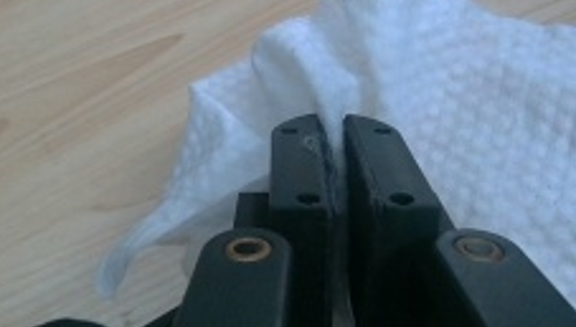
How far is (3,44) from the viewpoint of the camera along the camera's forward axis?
21.7 centimetres

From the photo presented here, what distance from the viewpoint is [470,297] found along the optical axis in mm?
63

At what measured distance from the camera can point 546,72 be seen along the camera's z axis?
0.361 feet

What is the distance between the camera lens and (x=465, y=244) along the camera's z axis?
7.2 centimetres

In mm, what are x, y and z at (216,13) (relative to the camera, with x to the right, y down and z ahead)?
(-28, -60, 218)

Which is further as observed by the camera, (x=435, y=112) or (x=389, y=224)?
(x=435, y=112)

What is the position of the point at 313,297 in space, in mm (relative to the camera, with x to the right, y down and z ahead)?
(4, 19, 80)

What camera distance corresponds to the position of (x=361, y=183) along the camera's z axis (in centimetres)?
8.5

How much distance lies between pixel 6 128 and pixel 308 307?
0.533 ft

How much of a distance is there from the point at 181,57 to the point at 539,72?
5.38 inches

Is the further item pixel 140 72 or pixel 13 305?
pixel 140 72

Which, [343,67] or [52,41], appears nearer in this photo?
[343,67]

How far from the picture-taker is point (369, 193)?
3.14 inches

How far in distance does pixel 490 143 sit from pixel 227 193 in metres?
0.054

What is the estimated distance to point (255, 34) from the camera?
212 mm

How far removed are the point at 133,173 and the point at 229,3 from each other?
0.265 feet

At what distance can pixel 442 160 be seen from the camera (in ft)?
0.355
